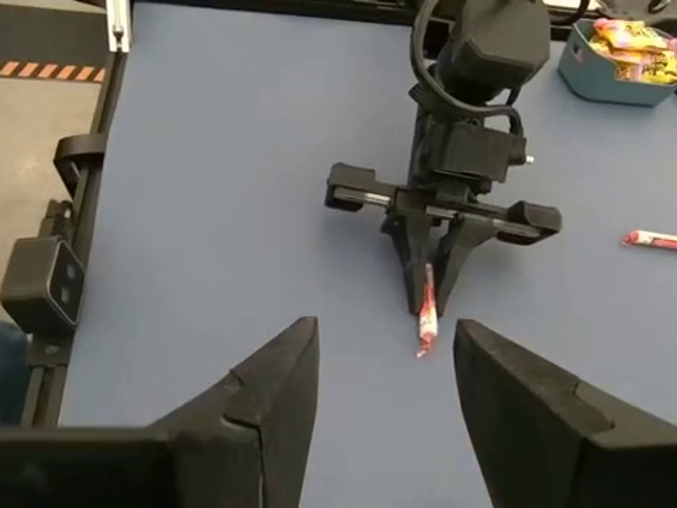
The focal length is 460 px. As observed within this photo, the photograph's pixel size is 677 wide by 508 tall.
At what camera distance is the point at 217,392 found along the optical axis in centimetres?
6.8

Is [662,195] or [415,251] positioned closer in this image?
[415,251]

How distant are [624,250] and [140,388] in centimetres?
42.9

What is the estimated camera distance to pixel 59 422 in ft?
0.872

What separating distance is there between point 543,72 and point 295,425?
65.8 cm

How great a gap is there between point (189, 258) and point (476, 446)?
29.1cm

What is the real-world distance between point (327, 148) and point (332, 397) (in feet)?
0.798

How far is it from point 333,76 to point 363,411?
37.5cm

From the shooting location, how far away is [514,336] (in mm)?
349

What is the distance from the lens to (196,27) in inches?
20.99

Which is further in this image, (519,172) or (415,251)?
(519,172)

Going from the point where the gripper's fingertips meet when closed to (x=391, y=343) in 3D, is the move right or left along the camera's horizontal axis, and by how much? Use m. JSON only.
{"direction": "right", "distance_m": 0.025}

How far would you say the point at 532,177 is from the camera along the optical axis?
1.540 ft

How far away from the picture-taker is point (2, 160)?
1.404 meters

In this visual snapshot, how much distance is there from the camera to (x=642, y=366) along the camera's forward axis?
0.352 meters

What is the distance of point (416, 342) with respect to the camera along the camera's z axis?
0.333m

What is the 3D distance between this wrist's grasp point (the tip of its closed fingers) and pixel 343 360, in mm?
214

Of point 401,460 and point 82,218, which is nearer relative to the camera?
point 401,460

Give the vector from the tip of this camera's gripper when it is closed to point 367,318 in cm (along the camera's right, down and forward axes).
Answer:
(0.9, 2.9, 23.0)

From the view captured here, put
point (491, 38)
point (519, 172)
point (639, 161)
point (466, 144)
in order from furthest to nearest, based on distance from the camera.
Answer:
point (639, 161)
point (519, 172)
point (466, 144)
point (491, 38)

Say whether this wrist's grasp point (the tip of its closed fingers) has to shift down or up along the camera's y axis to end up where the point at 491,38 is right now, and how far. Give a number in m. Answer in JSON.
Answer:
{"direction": "up", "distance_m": 0.152}

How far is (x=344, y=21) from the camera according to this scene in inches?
23.57

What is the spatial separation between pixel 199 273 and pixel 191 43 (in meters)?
0.311

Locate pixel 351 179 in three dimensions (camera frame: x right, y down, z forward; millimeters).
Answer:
(11, -57, 351)

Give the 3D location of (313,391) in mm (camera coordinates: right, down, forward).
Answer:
(-5, 28, 93)

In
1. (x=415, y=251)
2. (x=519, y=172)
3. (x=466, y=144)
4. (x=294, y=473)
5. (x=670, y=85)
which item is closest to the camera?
(x=294, y=473)

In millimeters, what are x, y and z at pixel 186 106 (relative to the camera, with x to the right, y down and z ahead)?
(-147, -143, 448)
